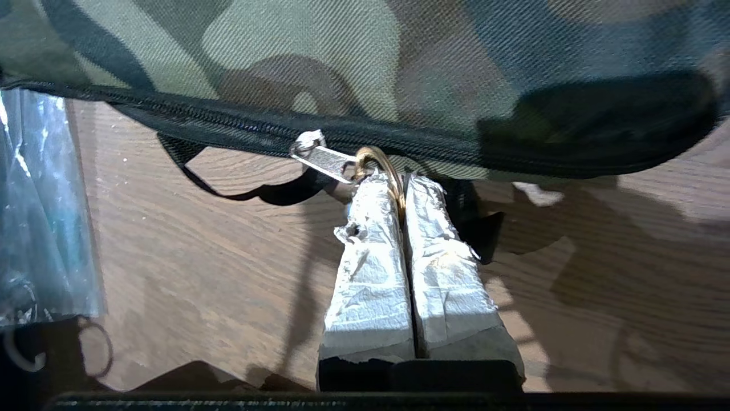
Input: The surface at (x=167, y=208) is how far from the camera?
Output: 41.5 cm
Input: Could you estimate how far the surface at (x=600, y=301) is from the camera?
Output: 27.6 cm
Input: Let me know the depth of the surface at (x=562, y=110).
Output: 11.4 cm
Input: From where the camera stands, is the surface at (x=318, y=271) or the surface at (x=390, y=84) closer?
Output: the surface at (x=390, y=84)
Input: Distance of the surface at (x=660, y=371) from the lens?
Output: 27.2 cm
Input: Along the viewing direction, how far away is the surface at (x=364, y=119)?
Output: 13.5 cm
